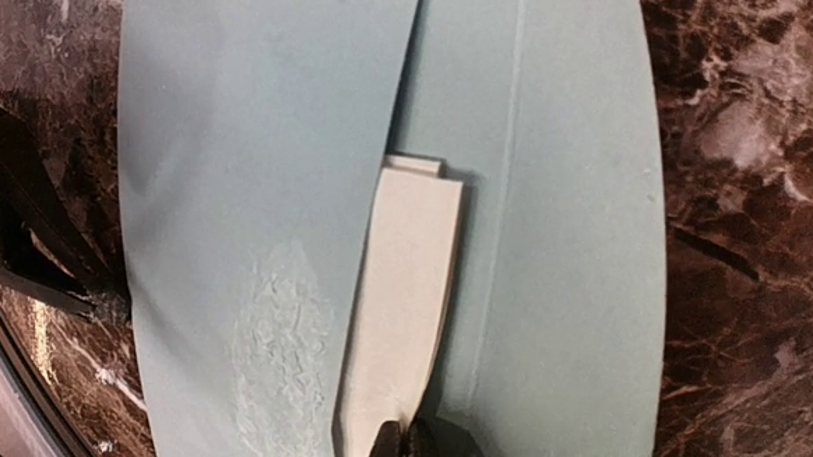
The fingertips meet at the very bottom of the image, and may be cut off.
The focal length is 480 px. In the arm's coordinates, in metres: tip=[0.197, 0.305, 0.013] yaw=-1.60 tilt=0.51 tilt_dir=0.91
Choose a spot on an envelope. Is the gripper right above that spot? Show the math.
Envelope: pixel (460, 30)
Going straight down, the gripper lands at: (407, 433)
Gap right in the picture ≈ 0.011 m
Gap up in the picture ≈ 0.081 m
Picture right, in the arm's axes = (cos(yaw), sin(yaw)) = (cos(-1.60), sin(-1.60)) = (-0.029, -1.000)
Picture up, in the arm's axes = (-sin(yaw), cos(yaw)) = (1.000, -0.029)
Move = gap right × picture right + gap up × picture up = 0.011 × (-0.029, -1.000) + 0.081 × (1.000, -0.029) = (0.081, -0.013) m
New position = tip + move = (0.197, 0.305) + (0.081, -0.013) = (0.278, 0.292) m
Distance to move = √(0.081² + (-0.013)²) = 0.082 m
Lined up (within 0.02 m)? 0.082 ≥ 0.02, so no
